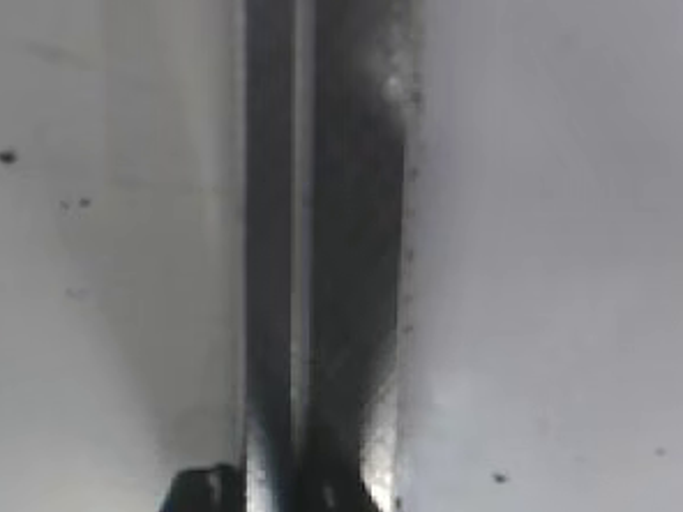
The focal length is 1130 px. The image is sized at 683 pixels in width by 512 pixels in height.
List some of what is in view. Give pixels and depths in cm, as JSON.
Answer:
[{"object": "blackboard", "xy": [356, 86], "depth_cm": 10.4}]

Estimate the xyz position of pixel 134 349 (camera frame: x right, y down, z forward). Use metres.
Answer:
(-0.021, 0.010, 0.114)

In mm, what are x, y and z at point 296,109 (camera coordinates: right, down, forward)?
(-4, -14, 105)

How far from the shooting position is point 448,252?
110 millimetres

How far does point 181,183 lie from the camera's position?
0.11m

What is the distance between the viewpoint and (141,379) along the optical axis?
0.12 metres

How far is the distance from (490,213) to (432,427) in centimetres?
2.3

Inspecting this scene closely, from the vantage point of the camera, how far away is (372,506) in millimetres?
109

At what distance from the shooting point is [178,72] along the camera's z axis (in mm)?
104

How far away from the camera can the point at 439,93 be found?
0.10m

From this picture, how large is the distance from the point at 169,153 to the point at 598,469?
5.5 cm

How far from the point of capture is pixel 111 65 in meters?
0.10

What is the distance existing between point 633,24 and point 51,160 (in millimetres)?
55

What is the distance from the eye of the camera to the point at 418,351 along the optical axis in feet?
0.37

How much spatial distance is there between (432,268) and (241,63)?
2.7 cm
